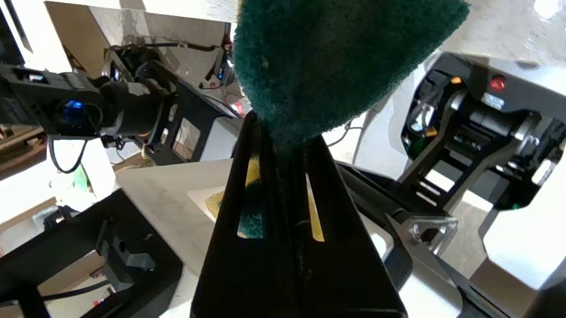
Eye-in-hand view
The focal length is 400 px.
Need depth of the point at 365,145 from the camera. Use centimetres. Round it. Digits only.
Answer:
121
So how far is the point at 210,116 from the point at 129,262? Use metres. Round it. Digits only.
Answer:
0.33
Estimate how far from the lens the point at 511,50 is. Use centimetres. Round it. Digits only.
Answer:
23
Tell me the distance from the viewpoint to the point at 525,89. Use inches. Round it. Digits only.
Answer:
33
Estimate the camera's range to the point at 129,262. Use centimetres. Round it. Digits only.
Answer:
27
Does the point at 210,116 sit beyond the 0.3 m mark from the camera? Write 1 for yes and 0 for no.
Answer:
1
